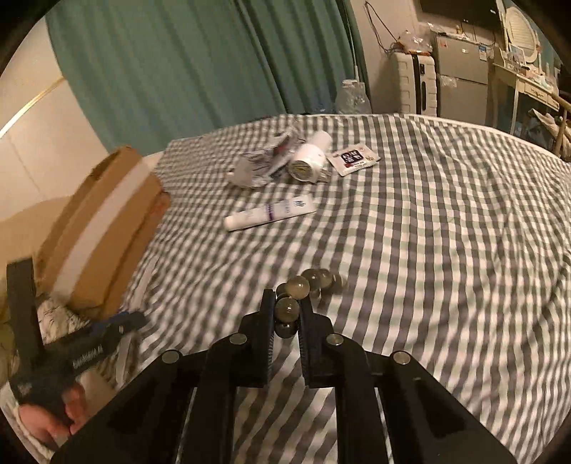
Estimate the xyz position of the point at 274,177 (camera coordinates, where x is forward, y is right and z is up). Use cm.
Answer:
(31.6, -1.7, 9.0)

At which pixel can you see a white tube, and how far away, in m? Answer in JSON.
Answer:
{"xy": [269, 214], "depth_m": 0.268}

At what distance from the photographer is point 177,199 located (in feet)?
1.26

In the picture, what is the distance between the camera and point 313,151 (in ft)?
0.90

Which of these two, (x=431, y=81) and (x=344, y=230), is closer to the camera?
(x=344, y=230)

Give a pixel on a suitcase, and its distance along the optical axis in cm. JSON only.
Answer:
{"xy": [416, 84], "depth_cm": 96.6}

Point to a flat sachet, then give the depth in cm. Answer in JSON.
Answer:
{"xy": [353, 159], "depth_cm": 28.6}

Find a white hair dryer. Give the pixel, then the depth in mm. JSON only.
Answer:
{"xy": [309, 162], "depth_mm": 264}

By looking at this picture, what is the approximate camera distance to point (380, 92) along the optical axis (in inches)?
56.01

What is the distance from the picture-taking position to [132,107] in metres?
0.73

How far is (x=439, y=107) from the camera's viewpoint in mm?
1015

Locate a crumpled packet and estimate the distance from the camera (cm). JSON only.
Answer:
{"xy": [262, 166], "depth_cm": 29.2}

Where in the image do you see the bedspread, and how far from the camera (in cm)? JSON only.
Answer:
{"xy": [428, 232], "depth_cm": 19.5}

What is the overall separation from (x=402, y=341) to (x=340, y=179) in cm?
20.7

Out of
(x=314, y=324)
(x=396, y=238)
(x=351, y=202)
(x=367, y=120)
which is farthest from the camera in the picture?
(x=367, y=120)

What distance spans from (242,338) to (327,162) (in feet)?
0.94

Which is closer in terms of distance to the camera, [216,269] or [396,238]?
[396,238]

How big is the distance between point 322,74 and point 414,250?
77.97 inches

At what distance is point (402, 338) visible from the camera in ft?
0.48

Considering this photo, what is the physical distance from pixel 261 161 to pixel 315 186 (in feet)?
0.27

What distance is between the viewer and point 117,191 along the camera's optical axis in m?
0.26

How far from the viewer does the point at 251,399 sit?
0.15m

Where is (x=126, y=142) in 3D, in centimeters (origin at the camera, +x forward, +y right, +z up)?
(76.1, -75.2, 45.3)
